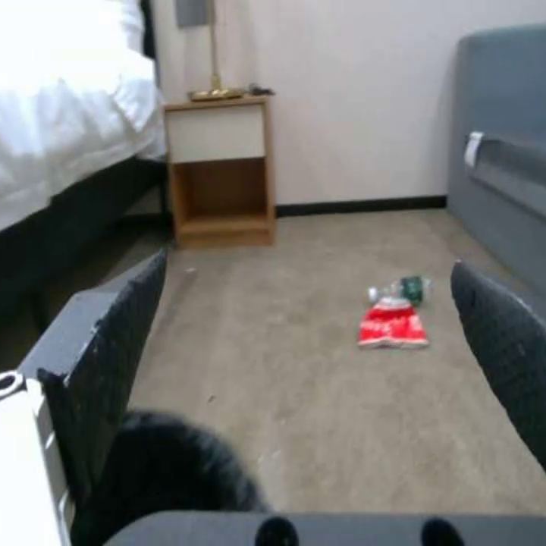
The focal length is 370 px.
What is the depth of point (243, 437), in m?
0.732
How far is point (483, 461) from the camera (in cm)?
65.6
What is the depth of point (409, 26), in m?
1.616
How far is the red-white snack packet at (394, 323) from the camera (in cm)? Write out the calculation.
Physical size: about 15.4 cm
Edge pixels: (361, 323), (421, 323)
Size in the image = 421 - 361 = 60 px
Distance = focal length * physical size / size in the image = 370 * 15.4 / 60 = 95.0 cm
